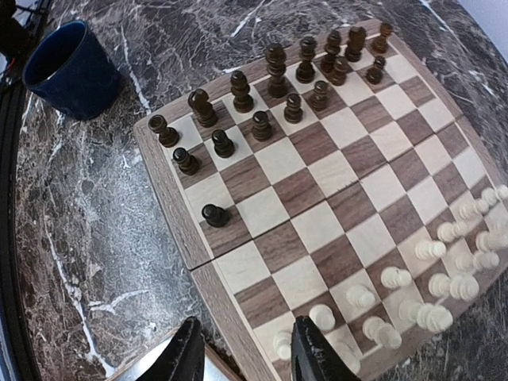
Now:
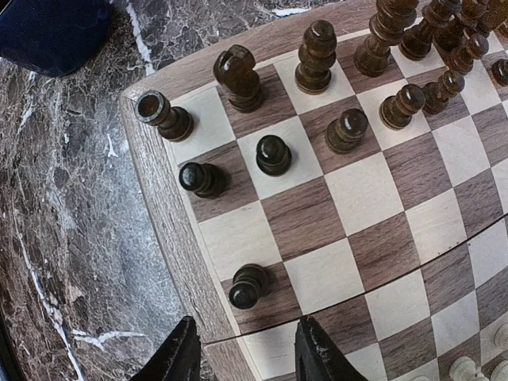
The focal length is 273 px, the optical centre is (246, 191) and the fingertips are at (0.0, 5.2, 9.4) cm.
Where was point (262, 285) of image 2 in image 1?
[224, 220]
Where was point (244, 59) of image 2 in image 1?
[202, 94]
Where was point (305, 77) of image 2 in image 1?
[237, 103]
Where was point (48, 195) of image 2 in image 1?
[76, 200]
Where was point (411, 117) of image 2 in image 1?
[304, 114]
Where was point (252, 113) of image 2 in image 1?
[211, 127]
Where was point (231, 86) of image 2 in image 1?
[197, 108]
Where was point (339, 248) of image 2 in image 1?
[268, 192]
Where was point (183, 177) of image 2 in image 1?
[175, 154]
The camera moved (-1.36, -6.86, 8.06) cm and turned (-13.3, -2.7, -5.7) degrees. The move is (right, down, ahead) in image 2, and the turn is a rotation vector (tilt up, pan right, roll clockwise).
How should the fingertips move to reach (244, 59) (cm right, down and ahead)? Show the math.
Same point in image 1: (202, 94)
Lens distortion: significant, but it mostly cancels in the depth
Corrected for the turn = (202, 94) rotated by (13.3, 2.7, 5.7) degrees = (225, 12)
Shift in y = 12 - 59 = -47 px
Pixels from centre = 12 - 191 = -179 px
Depth = (focal length * move down - pixels from centre * move ahead) / shift = (273 * (-6.86) - (-179) * 8.06) / (-47) = (-1872.78 - (-1442.74)) / (-47) = -430.04 / (-47) = 9.1 cm
Right of the camera ~ -0.1 cm
Down from the camera ~ -4.8 cm
Offset = (right, down, depth) - fingertips = (-0.1, -4.8, 9.1) - (0.0, 5.2, 9.4) = (-0.1, -10.0, -0.3) cm
Is that point where the fingertips would close? no
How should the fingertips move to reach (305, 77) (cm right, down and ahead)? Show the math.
Same point in image 1: (237, 103)
Lens distortion: significant, but it mostly cancels in the depth
Corrected for the turn = (237, 103) rotated by (13.3, 2.7, 5.7) degrees = (263, 26)
Shift in y = 26 - 77 = -51 px
Pixels from centre = 26 - 191 = -165 px
Depth = (focal length * move down - pixels from centre * move ahead) / shift = (273 * (-6.86) - (-165) * 8.06) / (-51) = (-1872.78 - (-1329.9)) / (-51) = -542.88 / (-51) = 10.6 cm
Right of the camera ~ 2.5 cm
Down from the camera ~ -4.8 cm
Offset = (right, down, depth) - fingertips = (2.5, -4.8, 10.6) - (0.0, 5.2, 9.4) = (2.5, -10.0, 1.2) cm
Is that point where the fingertips would close? no
